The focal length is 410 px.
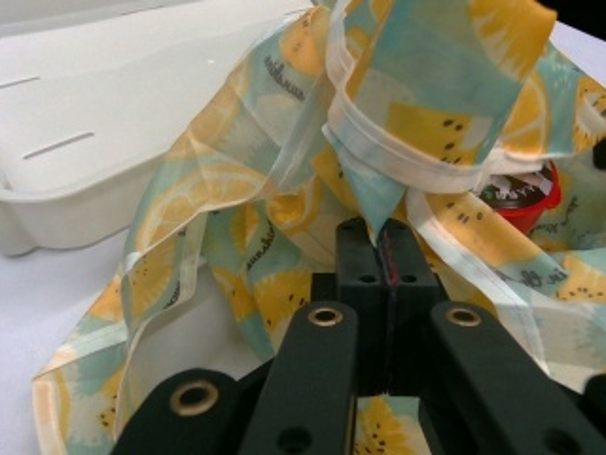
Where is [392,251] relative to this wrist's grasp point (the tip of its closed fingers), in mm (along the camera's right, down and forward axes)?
(3, -2, -22)

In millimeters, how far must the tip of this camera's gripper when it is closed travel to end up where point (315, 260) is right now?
19

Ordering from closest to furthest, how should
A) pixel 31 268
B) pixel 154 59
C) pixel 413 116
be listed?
pixel 413 116 < pixel 31 268 < pixel 154 59

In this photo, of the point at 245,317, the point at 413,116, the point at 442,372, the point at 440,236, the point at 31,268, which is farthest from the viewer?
the point at 31,268

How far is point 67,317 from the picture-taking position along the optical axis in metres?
0.167

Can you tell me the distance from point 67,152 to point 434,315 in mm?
216

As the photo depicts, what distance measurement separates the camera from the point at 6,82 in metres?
0.251

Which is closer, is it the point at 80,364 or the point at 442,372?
the point at 442,372

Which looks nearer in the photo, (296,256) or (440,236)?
(440,236)

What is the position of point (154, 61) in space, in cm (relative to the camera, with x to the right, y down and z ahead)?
(-10.1, -11.3, 28.6)

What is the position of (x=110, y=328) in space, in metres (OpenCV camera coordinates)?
(-0.061, 0.032, 0.135)

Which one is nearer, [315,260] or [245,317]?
[315,260]

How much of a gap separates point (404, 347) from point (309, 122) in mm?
65

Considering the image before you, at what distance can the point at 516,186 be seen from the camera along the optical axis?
143mm

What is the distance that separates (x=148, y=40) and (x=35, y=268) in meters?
0.195

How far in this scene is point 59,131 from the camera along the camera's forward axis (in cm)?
23.1

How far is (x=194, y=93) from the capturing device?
0.882 feet

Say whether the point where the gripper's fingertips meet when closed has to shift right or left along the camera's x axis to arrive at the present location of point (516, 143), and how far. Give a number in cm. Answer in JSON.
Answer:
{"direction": "right", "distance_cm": 5.4}

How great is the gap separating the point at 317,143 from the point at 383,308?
5.4cm

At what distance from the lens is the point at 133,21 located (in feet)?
1.038

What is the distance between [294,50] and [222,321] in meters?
0.107

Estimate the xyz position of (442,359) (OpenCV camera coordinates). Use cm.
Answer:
(2.3, 2.1, 6.5)

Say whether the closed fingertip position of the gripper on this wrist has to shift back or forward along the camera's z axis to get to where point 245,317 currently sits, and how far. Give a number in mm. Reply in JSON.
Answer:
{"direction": "forward", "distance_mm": 38}

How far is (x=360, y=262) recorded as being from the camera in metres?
0.087

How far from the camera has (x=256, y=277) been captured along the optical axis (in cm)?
13.3

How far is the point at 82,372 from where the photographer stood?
0.123 metres

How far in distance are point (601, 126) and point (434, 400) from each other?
0.150 meters
